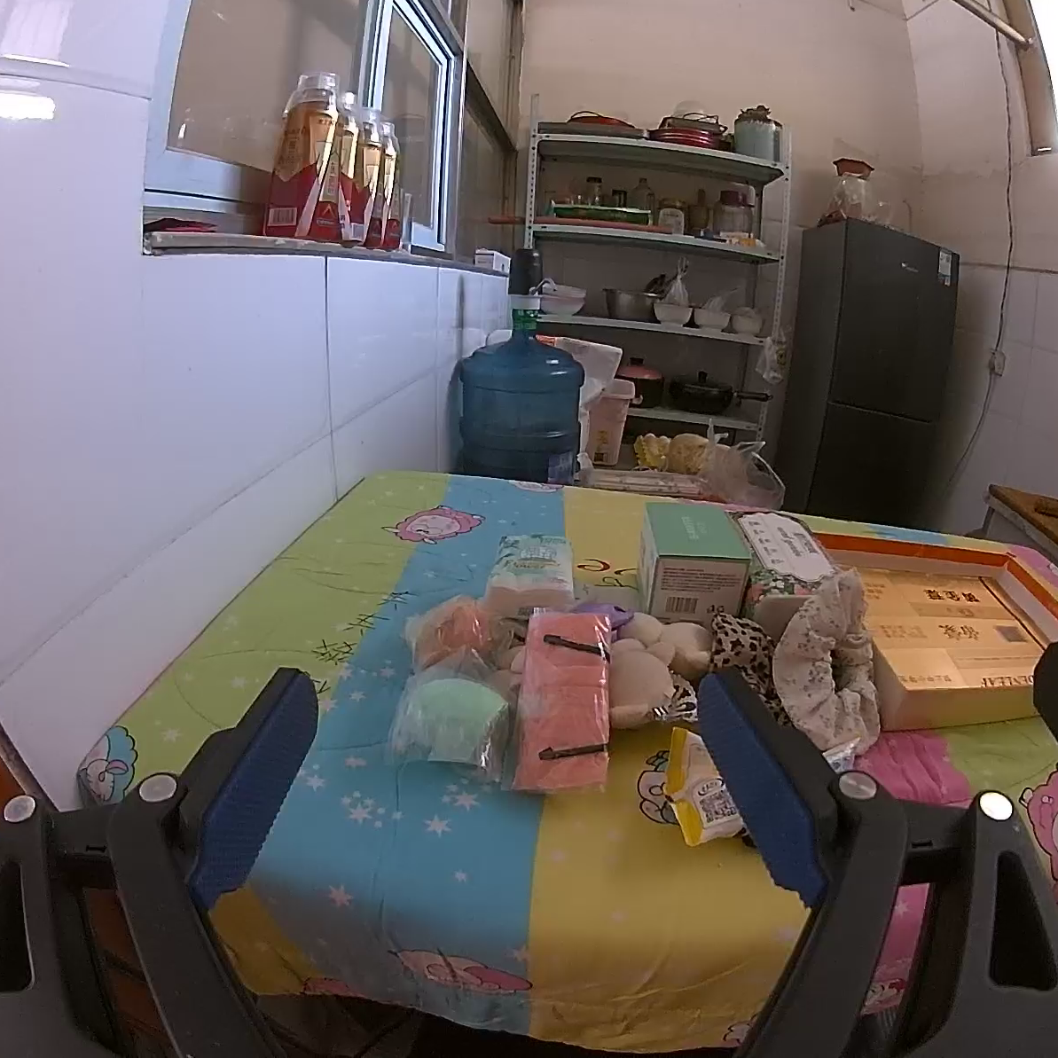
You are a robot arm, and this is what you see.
Q1. Which side of the floral tissue box at column 781, row 560 do I nudge, right or left, so it ends up closer to the middle of the image?
A1. right

Q2. Which side of the image centre has room free of the green carton at column 694, row 565, left or right?
A2. left

Q3. If the robot grabbed at the view's centre and missed the green carton at column 694, row 565, which way should the next attempt move, right or left?
A3. right

